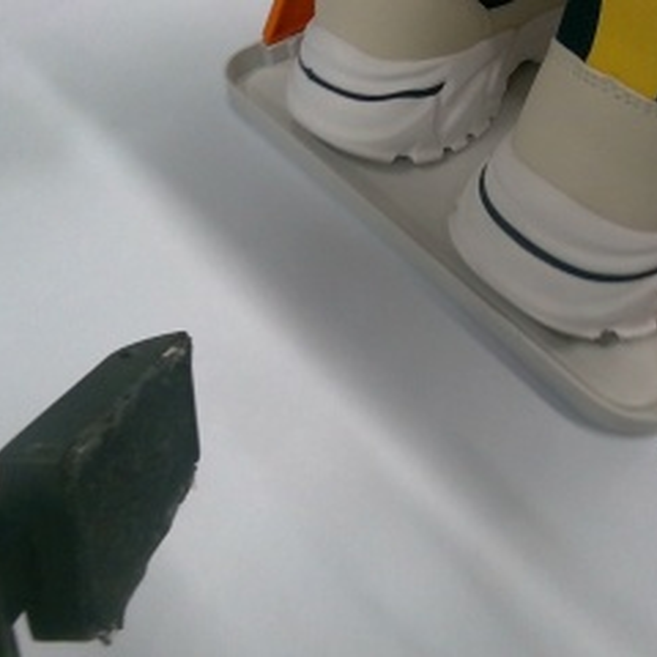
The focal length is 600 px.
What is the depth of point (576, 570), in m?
0.16
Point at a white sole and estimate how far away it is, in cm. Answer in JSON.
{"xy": [390, 110], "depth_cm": 22.1}
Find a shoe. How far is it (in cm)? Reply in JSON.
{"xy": [406, 61], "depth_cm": 21.3}
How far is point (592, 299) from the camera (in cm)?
17.6
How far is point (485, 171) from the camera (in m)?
0.19
